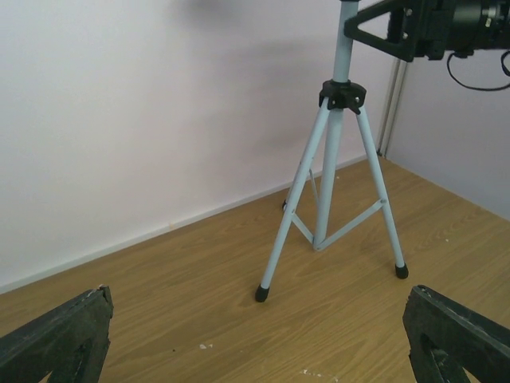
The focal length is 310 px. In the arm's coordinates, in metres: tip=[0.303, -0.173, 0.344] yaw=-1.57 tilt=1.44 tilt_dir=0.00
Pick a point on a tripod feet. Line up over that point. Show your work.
Tripod feet: at (260, 295)
Spot straight below the gripper: below the image
Gap right in the image ≈ 0.006 m
Gap up in the image ≈ 0.256 m
Image right, in the arm's axes = (cos(yaw), sin(yaw)) = (cos(-1.57), sin(-1.57)) = (0.001, -1.000)
Image up, in the arm's axes = (-sin(yaw), cos(yaw)) = (1.000, 0.001)
Move = gap right × image right + gap up × image up = 0.006 × (0.001, -1.000) + 0.256 × (1.000, 0.001) = (0.256, -0.006) m
Goal = tip + move = (0.303, -0.173) + (0.256, -0.006) = (0.559, -0.179) m
Distance to move = √(0.256² + (-0.006)²) = 0.256 m
Lined up before moving (within 0.02 m)? 0.256 ≥ 0.02, so no
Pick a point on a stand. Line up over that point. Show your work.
Stand: at (340, 93)
Spot straight below the gripper: below the image
Gap right in the image ≈ 0.104 m
Gap up in the image ≈ 0.318 m
Image right, in the arm's axes = (cos(yaw), sin(yaw)) = (cos(-1.57), sin(-1.57)) = (0.001, -1.000)
Image up, in the arm's axes = (-sin(yaw), cos(yaw)) = (1.000, 0.001)
Move = gap right × image right + gap up × image up = 0.104 × (0.001, -1.000) + 0.318 × (1.000, 0.001) = (0.318, -0.104) m
Goal = tip + move = (0.303, -0.173) + (0.318, -0.104) = (0.621, -0.277) m
Distance to move = √(0.318² + (-0.104)²) = 0.335 m
Lined up before moving (within 0.02 m)? 0.335 ≥ 0.02, so no
